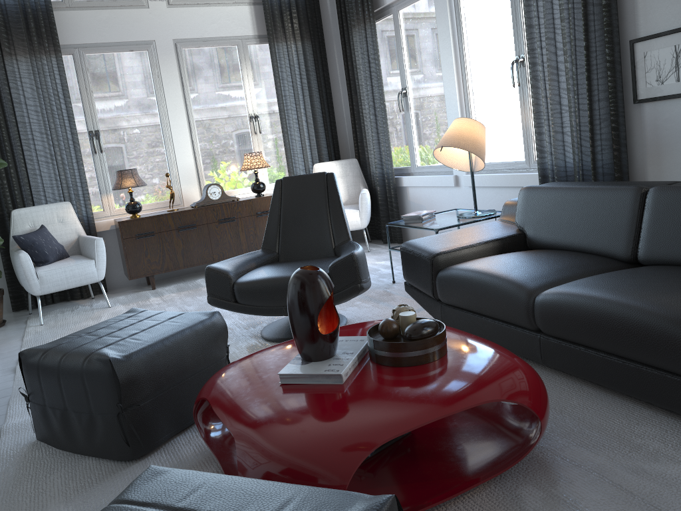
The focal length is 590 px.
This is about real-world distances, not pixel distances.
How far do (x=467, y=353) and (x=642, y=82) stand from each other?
2.07 m

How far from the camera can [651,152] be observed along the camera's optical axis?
3.07 meters

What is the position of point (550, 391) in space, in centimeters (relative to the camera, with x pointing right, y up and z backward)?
(73, -56, -206)

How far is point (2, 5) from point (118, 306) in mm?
2501

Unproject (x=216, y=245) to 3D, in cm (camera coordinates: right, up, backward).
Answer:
(-106, -12, -503)

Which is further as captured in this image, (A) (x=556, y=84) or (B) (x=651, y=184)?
(A) (x=556, y=84)

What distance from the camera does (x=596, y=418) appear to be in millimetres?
1841

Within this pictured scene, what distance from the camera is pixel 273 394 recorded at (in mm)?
1652

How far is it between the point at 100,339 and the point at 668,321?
1906 mm

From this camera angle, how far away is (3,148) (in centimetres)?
463

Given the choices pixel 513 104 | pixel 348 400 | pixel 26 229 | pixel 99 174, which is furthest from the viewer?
pixel 99 174

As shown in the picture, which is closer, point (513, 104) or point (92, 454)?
point (92, 454)

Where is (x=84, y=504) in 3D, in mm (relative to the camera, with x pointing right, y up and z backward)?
(-772, -822, -1780)

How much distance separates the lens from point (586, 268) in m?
2.36

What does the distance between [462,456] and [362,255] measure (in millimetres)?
1338

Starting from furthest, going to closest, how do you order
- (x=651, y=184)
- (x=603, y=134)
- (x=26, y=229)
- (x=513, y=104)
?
(x=26, y=229) > (x=513, y=104) > (x=603, y=134) > (x=651, y=184)

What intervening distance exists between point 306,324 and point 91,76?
4157 millimetres

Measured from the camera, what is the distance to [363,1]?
5200 mm

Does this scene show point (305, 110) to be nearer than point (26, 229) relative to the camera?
No

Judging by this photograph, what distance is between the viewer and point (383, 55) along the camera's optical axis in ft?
17.5

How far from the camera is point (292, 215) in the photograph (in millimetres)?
3467

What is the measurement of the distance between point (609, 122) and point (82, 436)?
2936mm

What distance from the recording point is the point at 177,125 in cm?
530
